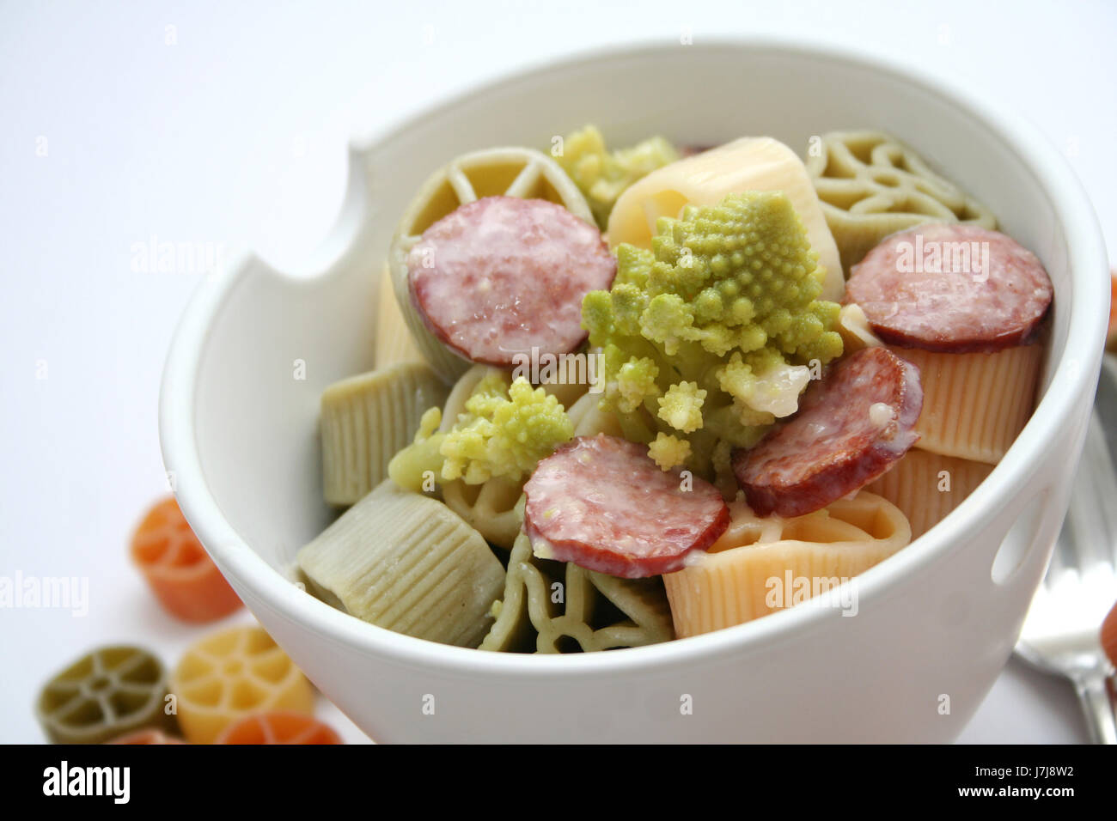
> Does the red sausage slice at pixel 618,509 sit beyond the 12 inches mark from the camera? Return a boolean.
false
> Would you say the wagon wheel pasta at pixel 780,560 is behind the spot at pixel 1041,644, depth-wise, from the camera's view? Return a boolean.
false
> Give the depth of the romanesco broccoli floret at pixel 716,323 relative to the camera. Use inches.
The romanesco broccoli floret at pixel 716,323 sits about 9.4 inches away.
> Nearer to camera: the green wagon wheel pasta at pixel 457,193, or the spot at pixel 936,564?
The spot at pixel 936,564 is closer.
> Find the distance between the red sausage slice at pixel 618,509 and the romanesco broccoli floret at pixel 716,323. Use inches.
It comes to 1.1 inches.
